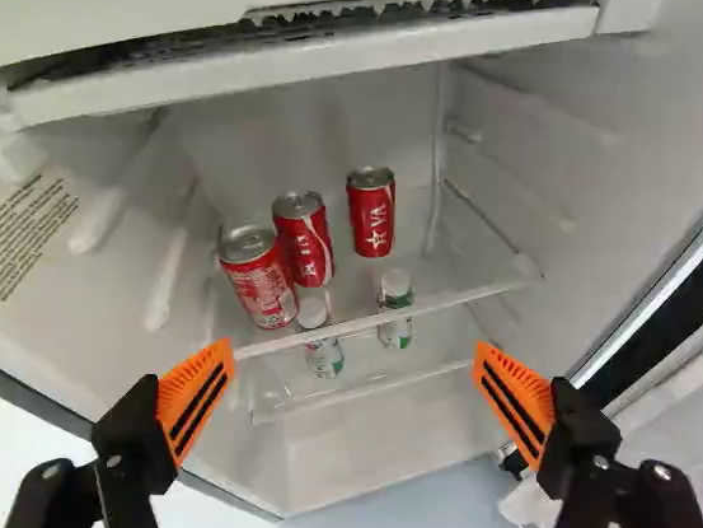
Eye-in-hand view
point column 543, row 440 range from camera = 11.2 centimetres
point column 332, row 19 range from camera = 18.3 centimetres
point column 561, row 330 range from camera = 33.9 centimetres
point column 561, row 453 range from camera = 10.3 centimetres
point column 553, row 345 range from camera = 35.6 centimetres
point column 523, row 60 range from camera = 31.3 centimetres
